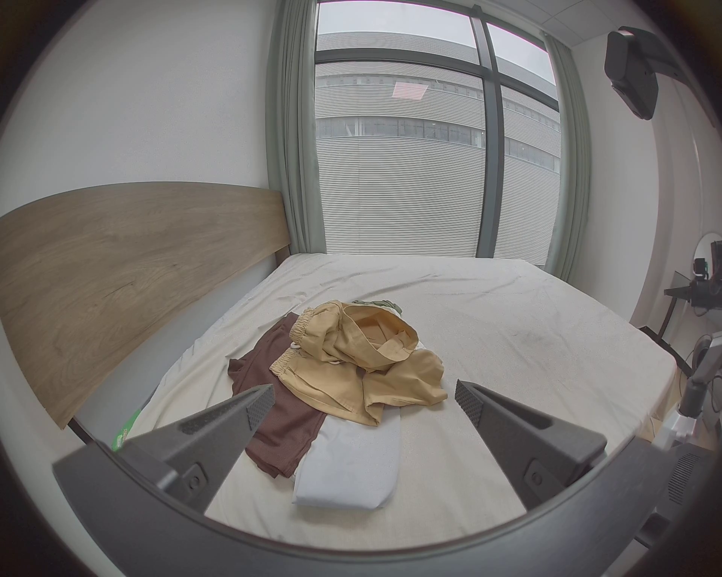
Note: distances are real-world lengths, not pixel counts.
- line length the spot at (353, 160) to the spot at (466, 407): 1.553 m
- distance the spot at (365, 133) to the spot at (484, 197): 1.062 m
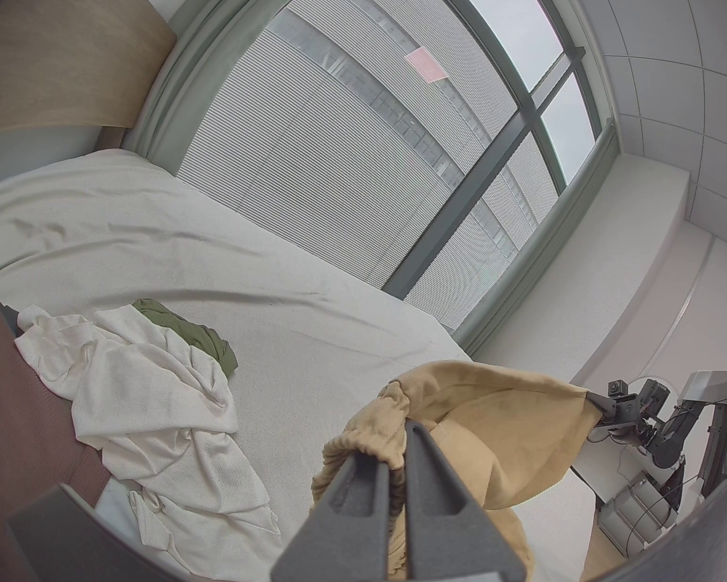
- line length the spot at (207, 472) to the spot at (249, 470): 0.049 m
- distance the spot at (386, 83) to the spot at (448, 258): 1.078 m
